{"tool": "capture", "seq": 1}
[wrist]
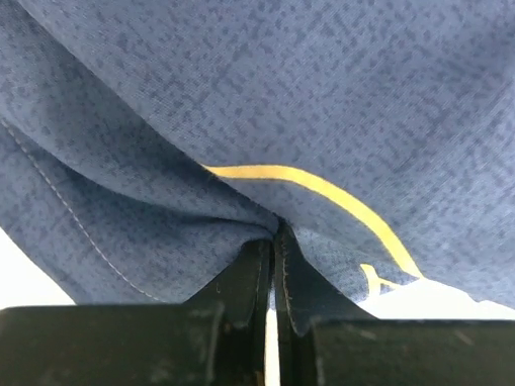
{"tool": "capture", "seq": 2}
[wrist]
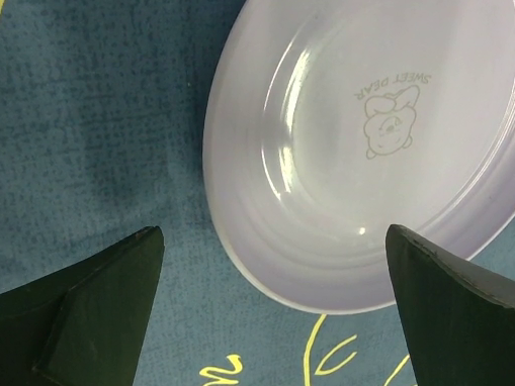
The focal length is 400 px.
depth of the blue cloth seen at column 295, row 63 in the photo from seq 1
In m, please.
0.094

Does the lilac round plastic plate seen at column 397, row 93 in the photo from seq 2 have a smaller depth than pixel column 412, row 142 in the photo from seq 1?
No.

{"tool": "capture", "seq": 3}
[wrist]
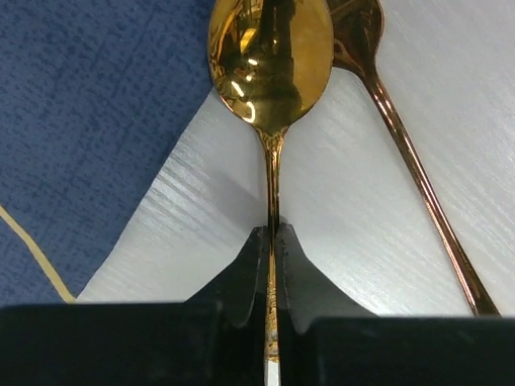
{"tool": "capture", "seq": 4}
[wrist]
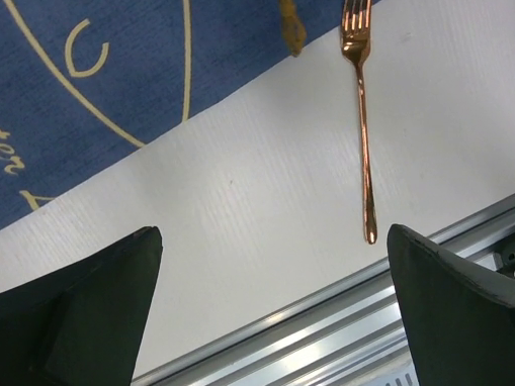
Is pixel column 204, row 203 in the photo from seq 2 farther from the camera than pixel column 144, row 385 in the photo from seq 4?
No.

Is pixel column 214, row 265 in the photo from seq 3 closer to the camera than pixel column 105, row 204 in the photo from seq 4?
Yes.

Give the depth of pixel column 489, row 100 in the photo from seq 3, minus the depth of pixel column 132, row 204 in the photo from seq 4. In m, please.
-0.189

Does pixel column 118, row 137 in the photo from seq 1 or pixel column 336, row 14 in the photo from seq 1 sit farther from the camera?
pixel column 118, row 137 in the photo from seq 1

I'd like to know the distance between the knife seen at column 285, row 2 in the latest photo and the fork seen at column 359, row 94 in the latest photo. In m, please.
0.091

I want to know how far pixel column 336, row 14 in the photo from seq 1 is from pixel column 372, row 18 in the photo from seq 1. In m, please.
0.009

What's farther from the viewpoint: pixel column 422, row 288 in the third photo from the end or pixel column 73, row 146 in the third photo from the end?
pixel column 73, row 146 in the third photo from the end

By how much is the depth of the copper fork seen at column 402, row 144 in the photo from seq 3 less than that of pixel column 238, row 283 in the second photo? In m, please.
0.073

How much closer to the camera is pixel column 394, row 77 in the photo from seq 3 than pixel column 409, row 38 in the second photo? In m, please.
0.049

